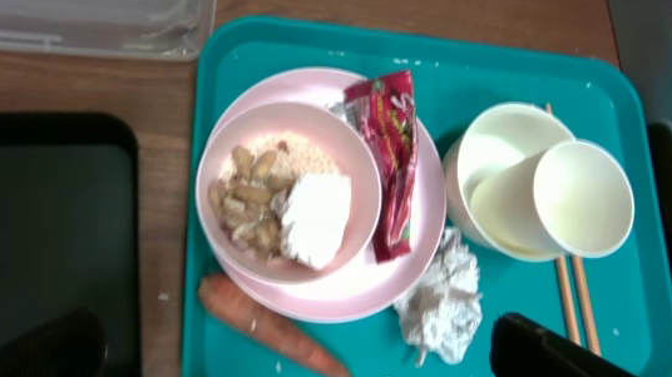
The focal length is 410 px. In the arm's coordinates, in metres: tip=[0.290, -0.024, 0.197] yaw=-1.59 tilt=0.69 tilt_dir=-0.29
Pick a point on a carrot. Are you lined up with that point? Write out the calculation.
Carrot: at (230, 306)
Spot straight below the gripper: (237, 289)
Offset right in the image ≈ -0.004 m
Offset up in the image ≈ -0.010 m
Image right, in the arm's axes = (cos(yaw), sin(yaw)) = (cos(-1.59), sin(-1.59)) = (-0.019, -1.000)
Image up, in the arm's axes = (-sin(yaw), cos(yaw)) = (1.000, -0.019)
Move = offset right × image right + offset up × image up = -0.004 × (-0.019, -1.000) + (-0.010) × (1.000, -0.019) = (-0.010, 0.004) m
Goal = tip + move = (0.290, -0.024) + (-0.010, 0.004) = (0.280, -0.020) m
Length of the move = √((-0.010)² + 0.004²) = 0.011 m
Lined up (within 0.02 m)? 0.011 < 0.02, so yes
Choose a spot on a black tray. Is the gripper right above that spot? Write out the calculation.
Black tray: at (18, 180)
Spot straight below the gripper: (237, 289)
Offset right in the image ≈ -0.145 m
Offset up in the image ≈ 0.068 m
Image right, in the arm's axes = (cos(yaw), sin(yaw)) = (cos(-1.59), sin(-1.59)) = (-0.019, -1.000)
Image up, in the arm's axes = (-sin(yaw), cos(yaw)) = (1.000, -0.019)
Move = offset right × image right + offset up × image up = -0.145 × (-0.019, -1.000) + 0.068 × (1.000, -0.019) = (0.071, 0.144) m
Goal = tip + move = (0.290, -0.024) + (0.071, 0.144) = (0.361, 0.120) m
Length of the move = √(0.071² + 0.144²) = 0.161 m
Lined up (within 0.02 m)? 0.161 ≥ 0.02, so no
